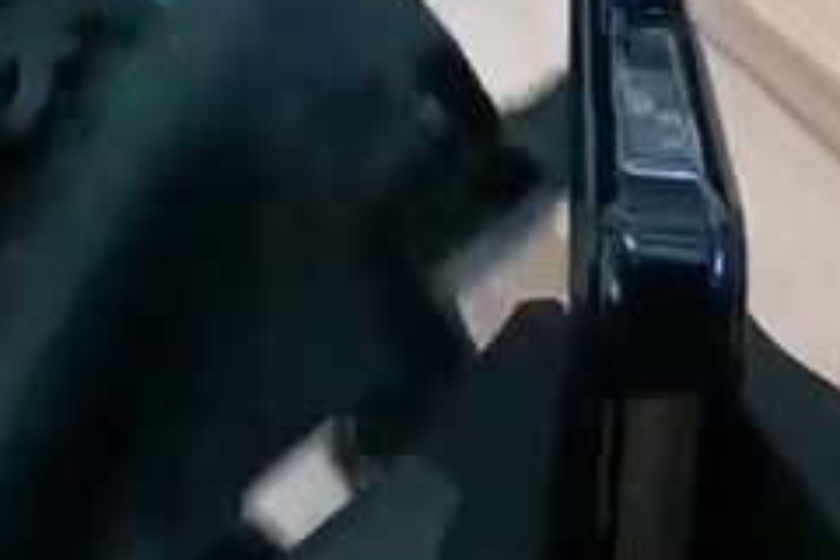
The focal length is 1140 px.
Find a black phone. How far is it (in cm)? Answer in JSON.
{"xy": [656, 236], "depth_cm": 7.5}
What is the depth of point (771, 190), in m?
0.301
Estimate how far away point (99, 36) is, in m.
0.174
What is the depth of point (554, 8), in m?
0.376
